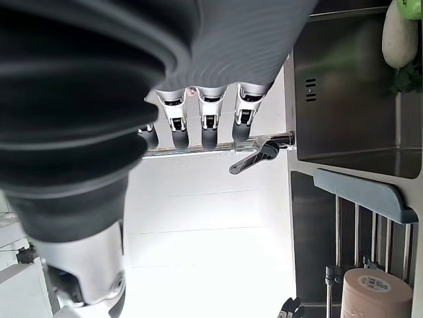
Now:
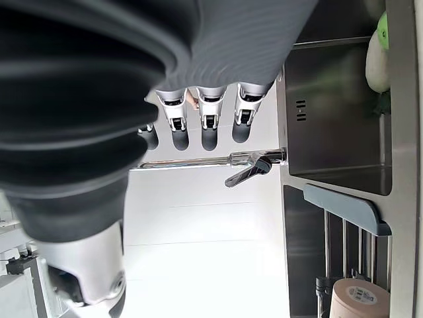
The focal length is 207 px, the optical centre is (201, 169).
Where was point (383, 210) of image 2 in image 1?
[409, 195]
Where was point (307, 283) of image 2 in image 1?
[315, 271]
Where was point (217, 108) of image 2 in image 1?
on the gripper
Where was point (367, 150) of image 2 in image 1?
[382, 131]
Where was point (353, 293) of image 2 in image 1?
[366, 282]
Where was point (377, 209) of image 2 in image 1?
[401, 193]
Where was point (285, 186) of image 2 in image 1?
[292, 172]
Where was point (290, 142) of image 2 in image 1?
[299, 125]
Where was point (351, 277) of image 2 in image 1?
[363, 265]
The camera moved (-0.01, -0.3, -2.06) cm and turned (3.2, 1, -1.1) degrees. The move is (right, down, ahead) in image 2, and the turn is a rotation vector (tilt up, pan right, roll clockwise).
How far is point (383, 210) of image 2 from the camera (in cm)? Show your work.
In image 1: (409, 195)
Lens distortion: small
With the camera's turn undone = (409, 195) rotated by (-3.2, -1, 1.1) degrees = (403, 210)
Parallax in x = 403 − 383 = 20 px
Pixels from centre = 403 − 201 = 202 px
Depth = (focal length × move right − pixels from centre × move ahead) ÷ parallax = (207 × (-0.01) − 202 × (-2.06)) ÷ 20 = (-2.07 − (-416.12)) ÷ 20 = 414.05 ÷ 20 = 20.7 cm
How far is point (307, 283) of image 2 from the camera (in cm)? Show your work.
In image 1: (315, 271)
Lens distortion: small
With the camera's turn undone = (315, 271) rotated by (-3.2, -1, 1.1) degrees = (312, 287)
Parallax in x = 312 − 307 = 5 px, too small to triangulate
Depth ≈ 53.3 cm
